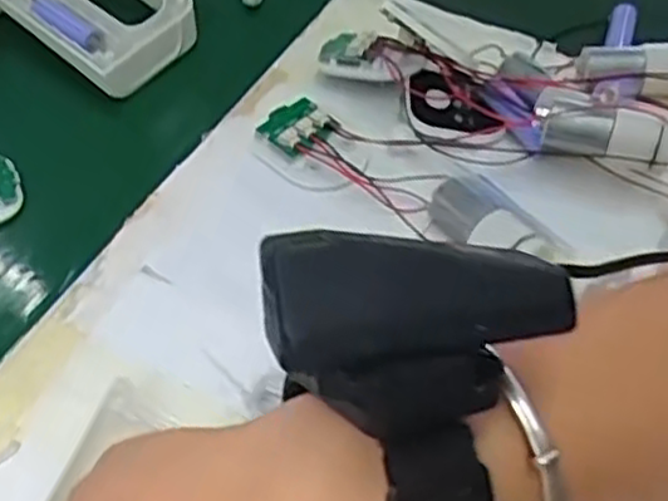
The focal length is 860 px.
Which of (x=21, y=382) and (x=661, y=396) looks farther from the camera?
(x=21, y=382)

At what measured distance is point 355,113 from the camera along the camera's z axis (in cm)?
44.4

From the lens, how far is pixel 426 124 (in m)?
0.431

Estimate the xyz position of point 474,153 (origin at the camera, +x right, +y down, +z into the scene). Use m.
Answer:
(0.069, -0.047, 0.422)

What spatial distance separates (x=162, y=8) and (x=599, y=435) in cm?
38.4

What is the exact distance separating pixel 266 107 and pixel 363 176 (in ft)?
0.251

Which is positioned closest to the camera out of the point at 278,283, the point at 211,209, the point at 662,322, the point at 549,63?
the point at 278,283

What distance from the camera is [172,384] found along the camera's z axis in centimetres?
35.0

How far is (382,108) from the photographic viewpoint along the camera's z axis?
1.446 ft

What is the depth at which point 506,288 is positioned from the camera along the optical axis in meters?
0.199

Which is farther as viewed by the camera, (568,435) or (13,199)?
(13,199)

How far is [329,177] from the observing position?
1.360 ft

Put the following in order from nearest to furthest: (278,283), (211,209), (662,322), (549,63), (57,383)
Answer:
(278,283) → (662,322) → (57,383) → (211,209) → (549,63)

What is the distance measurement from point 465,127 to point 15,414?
25.0 centimetres

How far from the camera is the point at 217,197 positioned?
16.26 inches

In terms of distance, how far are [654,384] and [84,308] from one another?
24.0 centimetres

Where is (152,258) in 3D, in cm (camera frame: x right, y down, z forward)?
(-8.2, 0.3, 38.6)

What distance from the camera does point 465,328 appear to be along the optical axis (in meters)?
0.193

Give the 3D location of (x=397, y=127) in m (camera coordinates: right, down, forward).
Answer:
(0.032, -0.062, 0.432)

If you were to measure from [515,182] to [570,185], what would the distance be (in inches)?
1.12

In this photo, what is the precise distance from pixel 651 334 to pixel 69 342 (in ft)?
0.776

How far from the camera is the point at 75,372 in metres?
0.355

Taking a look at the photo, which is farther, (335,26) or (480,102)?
(335,26)
